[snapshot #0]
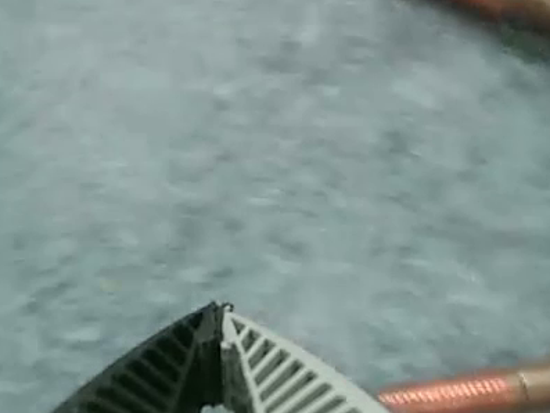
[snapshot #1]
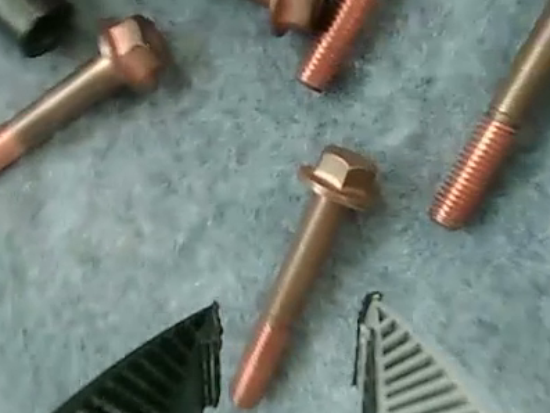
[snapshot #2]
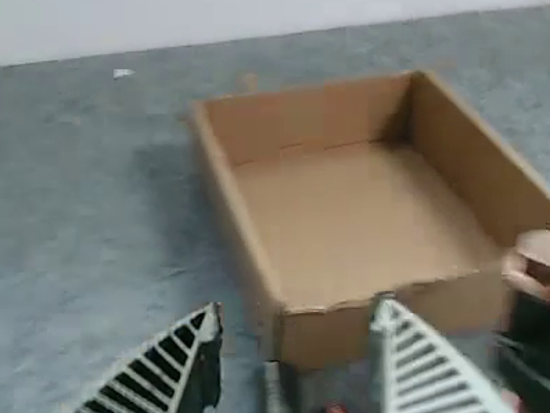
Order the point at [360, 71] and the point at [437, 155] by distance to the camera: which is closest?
The point at [437, 155].
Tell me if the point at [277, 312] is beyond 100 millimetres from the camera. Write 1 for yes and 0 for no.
1
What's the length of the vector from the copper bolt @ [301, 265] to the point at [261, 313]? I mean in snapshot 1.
18 millimetres.
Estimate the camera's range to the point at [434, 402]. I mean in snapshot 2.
95 millimetres.
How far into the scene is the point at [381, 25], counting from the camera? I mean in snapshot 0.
150 millimetres.
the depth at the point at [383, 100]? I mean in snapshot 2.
396 millimetres.
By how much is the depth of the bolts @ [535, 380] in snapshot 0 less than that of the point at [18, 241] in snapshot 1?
56 millimetres.
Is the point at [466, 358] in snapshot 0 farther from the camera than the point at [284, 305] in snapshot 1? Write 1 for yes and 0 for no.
0
